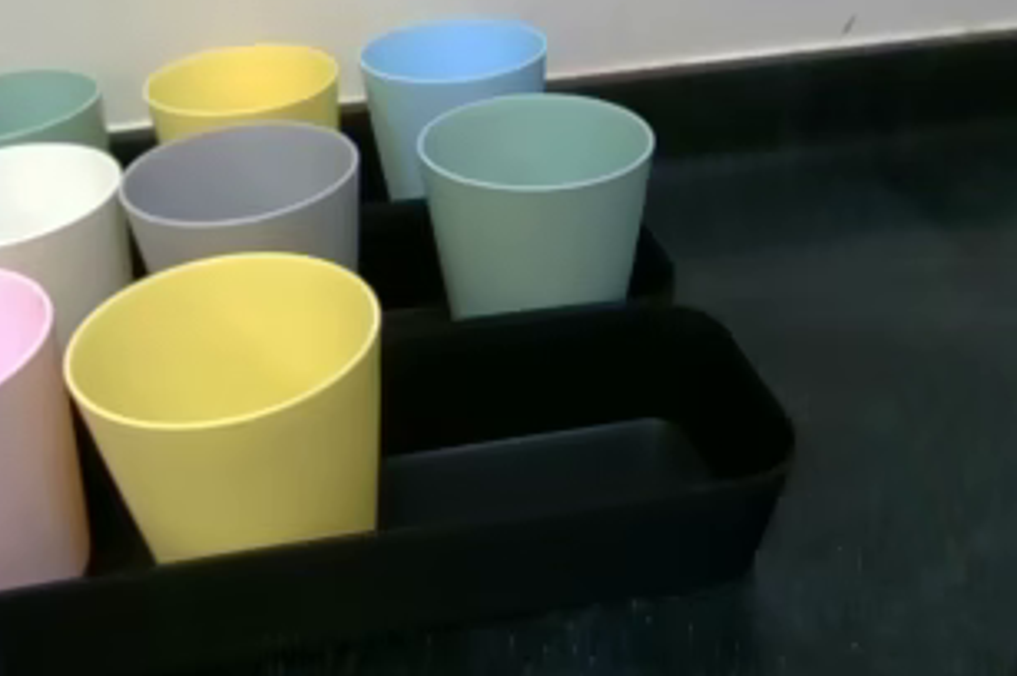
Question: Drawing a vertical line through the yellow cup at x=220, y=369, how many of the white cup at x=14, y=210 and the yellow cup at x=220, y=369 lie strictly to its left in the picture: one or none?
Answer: one

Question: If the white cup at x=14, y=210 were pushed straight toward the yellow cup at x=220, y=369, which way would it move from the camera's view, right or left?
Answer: right

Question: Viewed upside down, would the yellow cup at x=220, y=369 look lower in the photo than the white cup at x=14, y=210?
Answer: no

